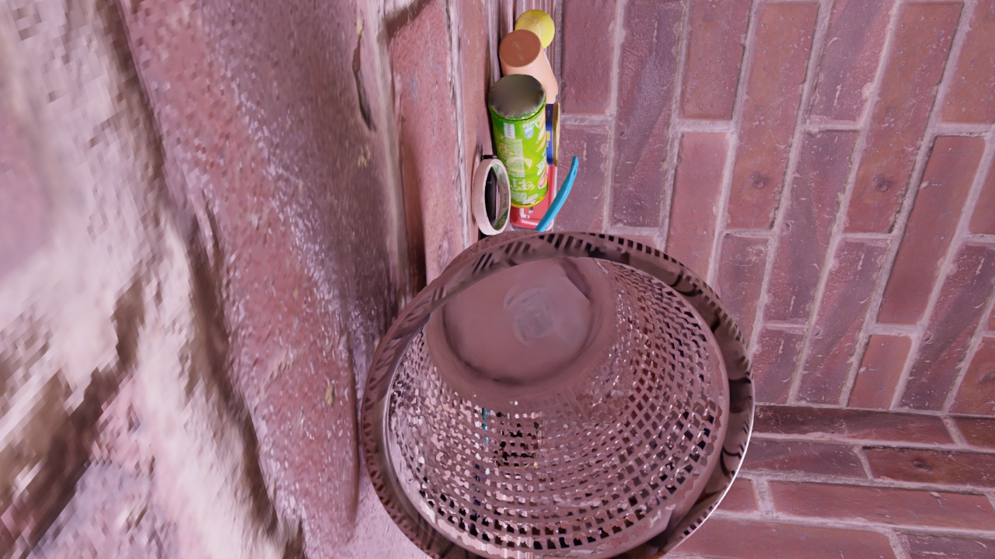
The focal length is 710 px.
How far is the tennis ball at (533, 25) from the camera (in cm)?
115.4
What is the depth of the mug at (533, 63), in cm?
100.8
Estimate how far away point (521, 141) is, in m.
0.913
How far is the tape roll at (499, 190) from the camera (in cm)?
81.1
